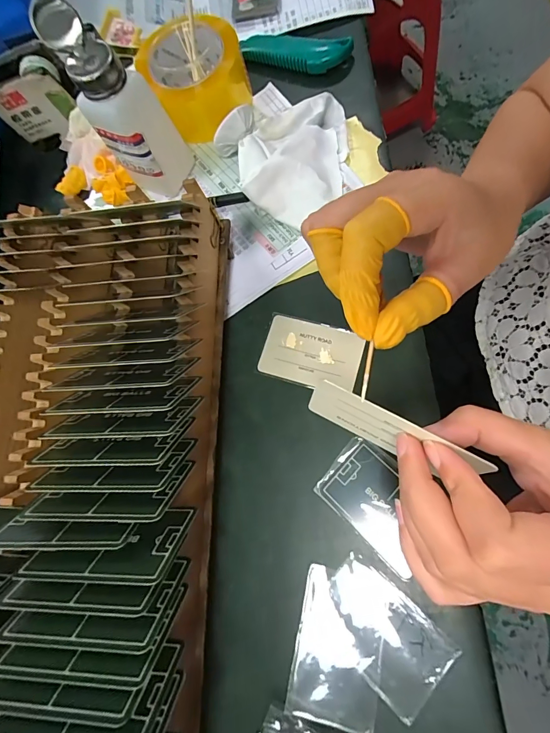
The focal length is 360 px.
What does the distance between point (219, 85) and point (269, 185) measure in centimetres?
12.4

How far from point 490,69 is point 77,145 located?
1498 mm

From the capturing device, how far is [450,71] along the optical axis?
3.777 ft

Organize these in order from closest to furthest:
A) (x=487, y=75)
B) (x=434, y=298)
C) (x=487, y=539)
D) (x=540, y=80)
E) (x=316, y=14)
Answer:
(x=487, y=539) → (x=434, y=298) → (x=540, y=80) → (x=316, y=14) → (x=487, y=75)

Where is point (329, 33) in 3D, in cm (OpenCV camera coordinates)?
(6.1, -37.2, 37.2)

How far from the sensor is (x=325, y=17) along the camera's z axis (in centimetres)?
38.1

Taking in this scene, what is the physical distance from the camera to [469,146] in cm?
111.4

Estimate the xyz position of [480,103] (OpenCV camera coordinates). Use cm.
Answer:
(71.0, -90.7, 113.5)

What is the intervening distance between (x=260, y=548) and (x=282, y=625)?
52mm

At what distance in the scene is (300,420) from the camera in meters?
0.303

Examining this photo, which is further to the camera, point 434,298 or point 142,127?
point 142,127

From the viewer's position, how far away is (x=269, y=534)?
285 millimetres

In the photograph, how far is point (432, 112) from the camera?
1106 mm

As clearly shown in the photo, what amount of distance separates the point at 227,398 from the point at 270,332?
0.223ft

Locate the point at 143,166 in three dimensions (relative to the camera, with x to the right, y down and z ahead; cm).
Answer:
(-12.4, -19.2, 33.9)

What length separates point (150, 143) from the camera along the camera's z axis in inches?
13.62

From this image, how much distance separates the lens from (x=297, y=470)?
0.964ft

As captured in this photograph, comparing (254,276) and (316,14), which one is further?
(316,14)

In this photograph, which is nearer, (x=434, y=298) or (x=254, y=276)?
(x=434, y=298)

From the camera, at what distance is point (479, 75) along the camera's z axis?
116.7 centimetres

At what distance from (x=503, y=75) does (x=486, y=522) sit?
5.489 feet

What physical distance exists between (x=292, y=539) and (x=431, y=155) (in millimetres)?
1315

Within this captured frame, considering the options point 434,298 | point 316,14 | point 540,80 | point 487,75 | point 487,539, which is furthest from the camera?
point 487,75
